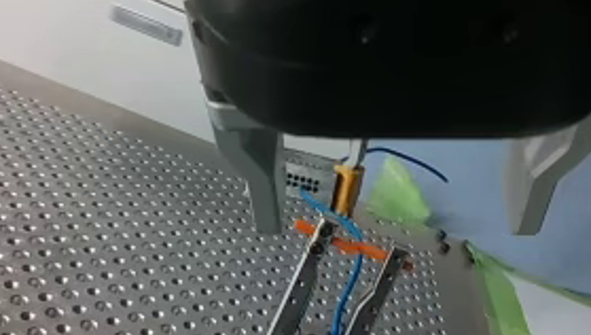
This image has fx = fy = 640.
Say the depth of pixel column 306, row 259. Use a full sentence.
The camera sees pixel column 306, row 259 at a depth of 19.9 cm.

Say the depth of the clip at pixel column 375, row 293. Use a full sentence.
The camera sees the clip at pixel column 375, row 293 at a depth of 20.1 cm.

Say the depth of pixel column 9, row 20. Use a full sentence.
The camera sees pixel column 9, row 20 at a depth of 116.3 cm.

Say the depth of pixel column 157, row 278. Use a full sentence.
The camera sees pixel column 157, row 278 at a depth of 43.1 cm.

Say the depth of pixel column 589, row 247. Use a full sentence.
The camera sees pixel column 589, row 247 at a depth of 76.5 cm.

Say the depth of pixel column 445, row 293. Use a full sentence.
The camera sees pixel column 445, row 293 at a depth of 56.0 cm.

